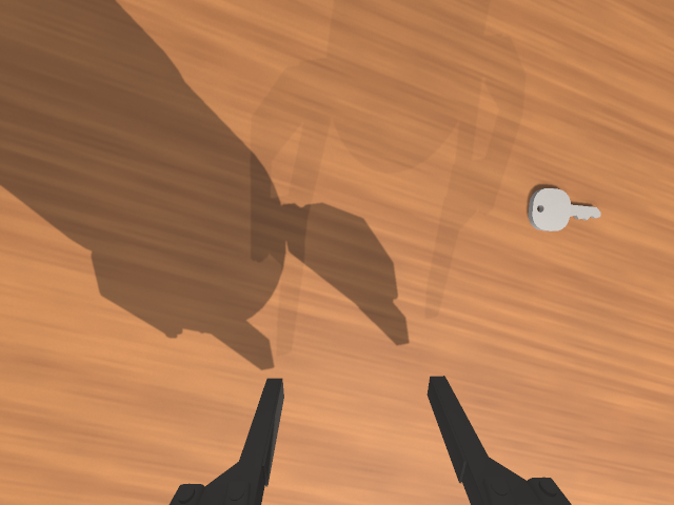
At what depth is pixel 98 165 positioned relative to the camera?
13.0 cm

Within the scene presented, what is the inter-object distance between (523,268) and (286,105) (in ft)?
0.497

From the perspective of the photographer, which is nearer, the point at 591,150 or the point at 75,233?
the point at 75,233

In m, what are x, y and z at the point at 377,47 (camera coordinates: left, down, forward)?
(-0.020, -0.102, 0.145)

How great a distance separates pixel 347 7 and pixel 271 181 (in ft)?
0.303

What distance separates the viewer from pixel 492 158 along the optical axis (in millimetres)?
156

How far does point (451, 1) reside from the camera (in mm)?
149

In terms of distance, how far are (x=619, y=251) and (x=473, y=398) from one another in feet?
0.394

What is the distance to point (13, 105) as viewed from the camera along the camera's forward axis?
0.410ft

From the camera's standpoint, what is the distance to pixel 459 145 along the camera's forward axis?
153 millimetres

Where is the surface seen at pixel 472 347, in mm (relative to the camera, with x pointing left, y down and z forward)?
(-74, 52, 159)

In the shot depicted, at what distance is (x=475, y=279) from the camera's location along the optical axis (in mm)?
157

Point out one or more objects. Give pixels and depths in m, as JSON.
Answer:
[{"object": "key", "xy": [556, 209], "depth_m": 0.159}]

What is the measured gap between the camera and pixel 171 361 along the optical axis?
0.453 ft

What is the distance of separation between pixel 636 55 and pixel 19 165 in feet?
1.042

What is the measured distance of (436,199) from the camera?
15.2 centimetres

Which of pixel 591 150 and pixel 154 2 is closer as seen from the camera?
pixel 154 2
